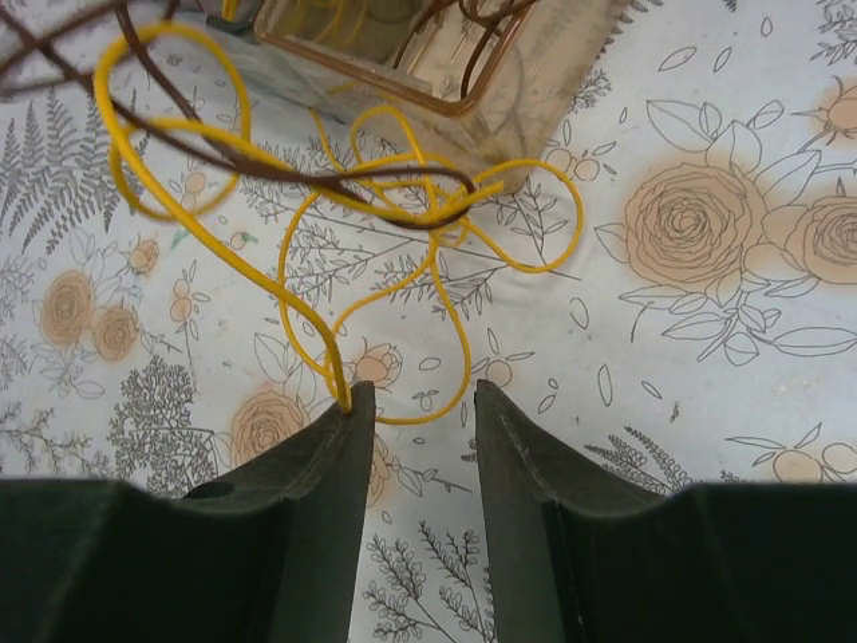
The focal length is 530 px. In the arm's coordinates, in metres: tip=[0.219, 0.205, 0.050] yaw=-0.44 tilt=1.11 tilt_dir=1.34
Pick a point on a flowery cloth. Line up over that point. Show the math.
Flowery cloth: pixel (686, 351)
Where the gripper would land: (465, 402)
Gap right in the image: about 0.071 m
Gap up in the image: about 0.014 m
Image right, in the arm's axes = (cos(yaw), sin(yaw)) = (cos(-0.44), sin(-0.44)) = (0.905, -0.426)
Image up, in the arm's axes = (-sin(yaw), cos(yaw)) = (0.426, 0.905)
Move = gap right * image right + gap up * image up = 0.071 * (0.905, -0.426) + 0.014 * (0.426, 0.905) = (0.070, -0.018) m
Target = tip + move = (0.219, 0.205) + (0.070, -0.018) = (0.289, 0.187) m
Distance to move = sqrt(0.070^2 + (-0.018)^2) = 0.072 m
Lined up before moving (within 0.02 m)? 0.072 >= 0.02, so no
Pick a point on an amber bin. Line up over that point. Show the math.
Amber bin: pixel (525, 86)
Where the gripper would land: (465, 402)
Gap right in the image: about 0.033 m
Gap up in the image: about 0.085 m
Image right, in the arm's axes = (cos(yaw), sin(yaw)) = (cos(-0.44), sin(-0.44)) = (0.905, -0.426)
Image up, in the arm's axes = (-sin(yaw), cos(yaw)) = (0.426, 0.905)
Move = gap right * image right + gap up * image up = 0.033 * (0.905, -0.426) + 0.085 * (0.426, 0.905) = (0.066, 0.063) m
Target = tip + move = (0.219, 0.205) + (0.066, 0.063) = (0.285, 0.268) m
Distance to move = sqrt(0.066^2 + 0.063^2) = 0.091 m
Lined up before moving (within 0.02 m)? 0.091 >= 0.02, so no
